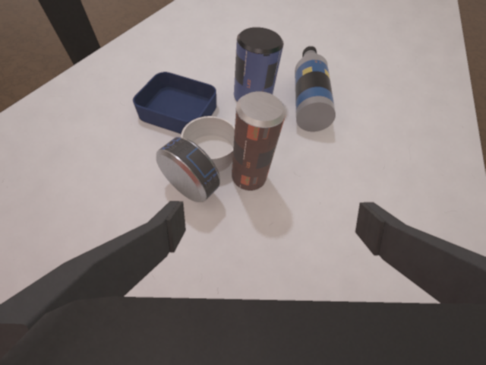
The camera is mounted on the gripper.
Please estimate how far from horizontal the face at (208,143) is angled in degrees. 0°
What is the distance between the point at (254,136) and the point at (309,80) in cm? 22.4 cm
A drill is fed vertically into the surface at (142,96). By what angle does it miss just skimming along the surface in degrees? 1°
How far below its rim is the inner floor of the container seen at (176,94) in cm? 3.0 cm
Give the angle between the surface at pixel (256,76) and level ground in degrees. 90°
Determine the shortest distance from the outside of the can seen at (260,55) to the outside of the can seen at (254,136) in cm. 12.2 cm
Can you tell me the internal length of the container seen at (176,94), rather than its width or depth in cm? 11.2 cm
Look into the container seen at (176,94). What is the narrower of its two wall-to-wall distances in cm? 9.5 cm
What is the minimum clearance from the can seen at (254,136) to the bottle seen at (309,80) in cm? 10.4 cm
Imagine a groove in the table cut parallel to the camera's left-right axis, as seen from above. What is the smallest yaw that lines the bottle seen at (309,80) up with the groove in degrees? 84°
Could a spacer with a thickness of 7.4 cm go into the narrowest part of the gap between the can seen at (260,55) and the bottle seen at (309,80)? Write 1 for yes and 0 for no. 0
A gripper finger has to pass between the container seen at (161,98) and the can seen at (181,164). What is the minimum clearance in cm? 6.1 cm
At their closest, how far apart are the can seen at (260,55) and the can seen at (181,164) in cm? 16.8 cm
